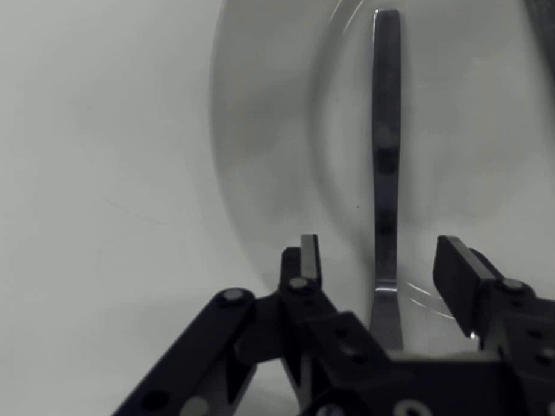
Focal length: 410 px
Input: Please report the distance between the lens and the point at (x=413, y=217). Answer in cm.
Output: 18.3 cm
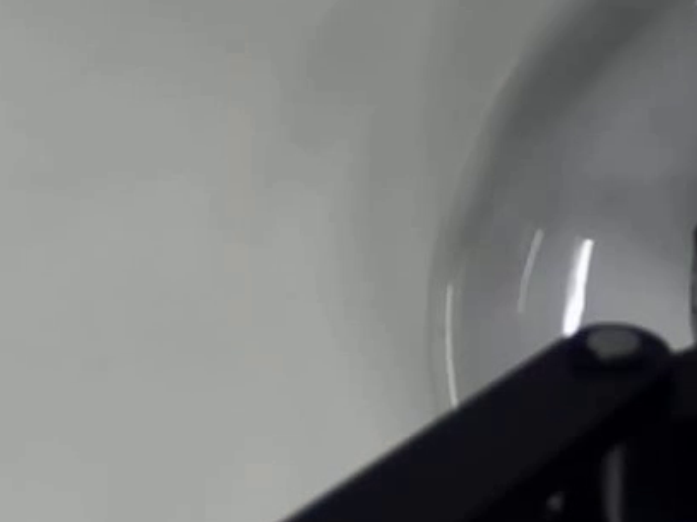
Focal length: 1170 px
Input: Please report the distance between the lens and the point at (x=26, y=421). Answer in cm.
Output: 19.8 cm
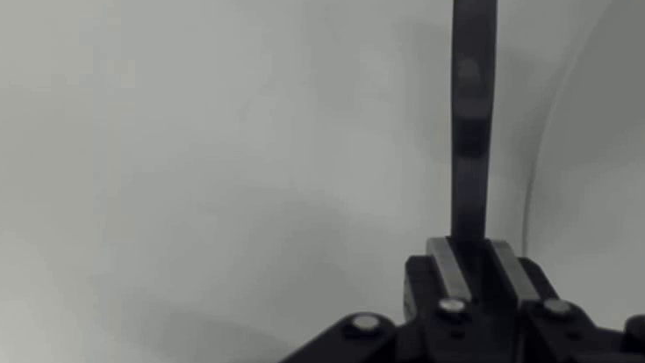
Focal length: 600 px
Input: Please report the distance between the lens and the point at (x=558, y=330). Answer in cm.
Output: 11.5 cm
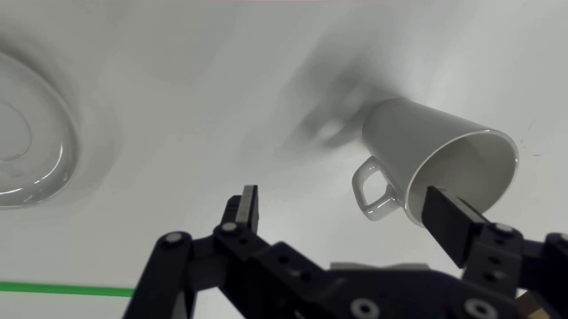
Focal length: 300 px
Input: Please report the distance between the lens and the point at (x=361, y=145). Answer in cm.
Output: 32.0 cm
